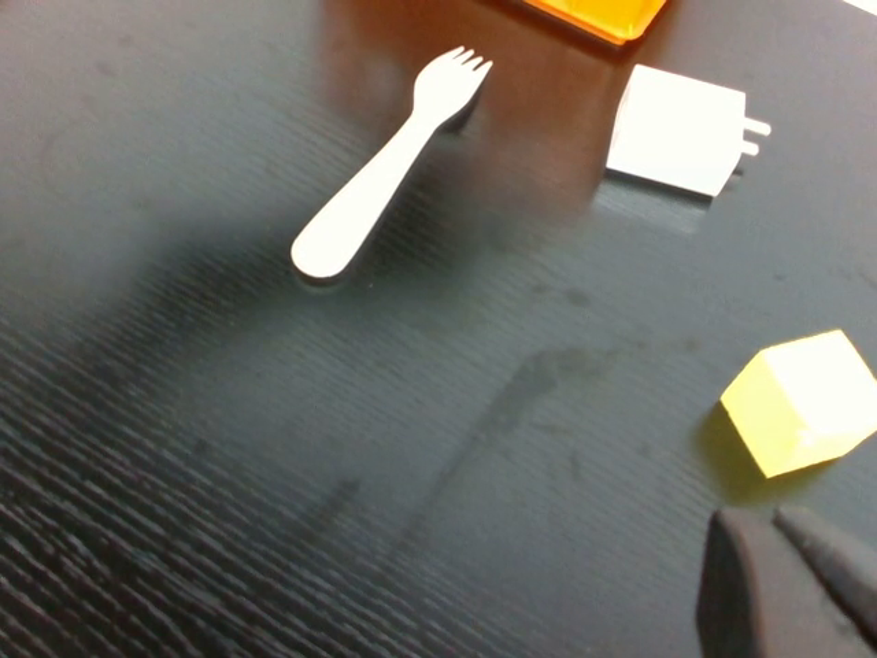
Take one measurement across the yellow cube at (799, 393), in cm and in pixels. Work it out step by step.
True size: about 4.9 cm
Endpoints: (773, 347), (836, 457)
Apparent size = sqrt((836 - 773)^2 + (457 - 347)^2) = 127 px
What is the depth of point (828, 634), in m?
0.08
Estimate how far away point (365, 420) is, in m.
0.30
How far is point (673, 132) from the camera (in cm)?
37.4
